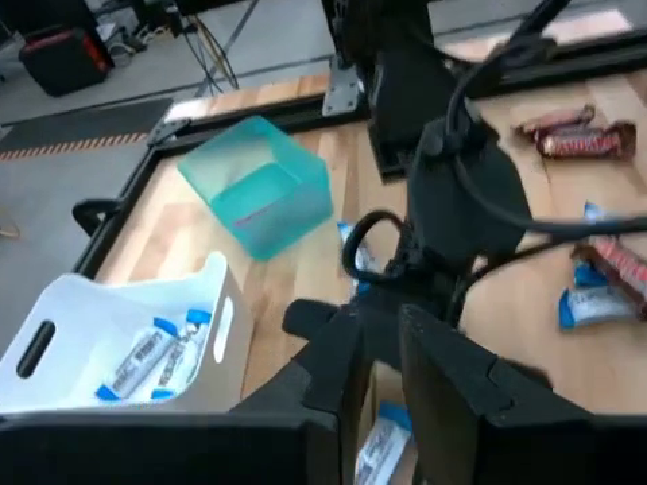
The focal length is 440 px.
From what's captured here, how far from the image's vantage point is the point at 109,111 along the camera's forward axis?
3.200 meters

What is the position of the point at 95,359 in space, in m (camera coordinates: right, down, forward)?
(-0.232, 0.119, 0.450)

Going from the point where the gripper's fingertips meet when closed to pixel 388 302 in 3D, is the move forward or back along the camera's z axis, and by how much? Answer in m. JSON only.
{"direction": "forward", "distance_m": 0.143}

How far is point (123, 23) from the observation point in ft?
13.895

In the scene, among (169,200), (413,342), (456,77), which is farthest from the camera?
(169,200)

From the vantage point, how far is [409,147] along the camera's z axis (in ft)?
0.998

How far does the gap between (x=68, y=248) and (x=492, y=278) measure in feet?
7.415

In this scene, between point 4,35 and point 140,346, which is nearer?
point 140,346

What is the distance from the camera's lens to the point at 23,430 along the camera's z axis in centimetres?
3.6

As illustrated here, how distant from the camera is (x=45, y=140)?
10.399ft

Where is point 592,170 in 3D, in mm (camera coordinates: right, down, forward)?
(281, -75, 443)

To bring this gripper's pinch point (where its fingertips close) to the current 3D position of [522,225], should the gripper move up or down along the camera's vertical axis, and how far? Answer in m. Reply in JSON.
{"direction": "up", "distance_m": 0.028}

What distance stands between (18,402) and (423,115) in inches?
15.71

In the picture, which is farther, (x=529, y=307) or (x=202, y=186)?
(x=202, y=186)

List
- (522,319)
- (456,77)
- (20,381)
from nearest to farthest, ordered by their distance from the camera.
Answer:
(456,77), (522,319), (20,381)

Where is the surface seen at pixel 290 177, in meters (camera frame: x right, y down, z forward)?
(-0.043, -0.087, 0.586)

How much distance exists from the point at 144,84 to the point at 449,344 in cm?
379.5

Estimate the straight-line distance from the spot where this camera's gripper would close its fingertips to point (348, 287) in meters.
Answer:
0.323

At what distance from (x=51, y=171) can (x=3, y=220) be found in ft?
1.402

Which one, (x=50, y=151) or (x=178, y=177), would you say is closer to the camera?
(x=178, y=177)

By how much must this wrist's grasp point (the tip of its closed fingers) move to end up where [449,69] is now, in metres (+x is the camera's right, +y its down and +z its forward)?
(0.071, -0.138, 0.185)

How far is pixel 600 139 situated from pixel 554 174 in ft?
0.185

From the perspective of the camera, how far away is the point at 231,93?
0.795 m

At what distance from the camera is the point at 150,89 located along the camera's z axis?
3277 millimetres

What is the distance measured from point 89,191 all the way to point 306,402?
276.5cm

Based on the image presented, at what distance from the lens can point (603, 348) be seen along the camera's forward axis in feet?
1.052

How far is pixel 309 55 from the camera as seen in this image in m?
2.883
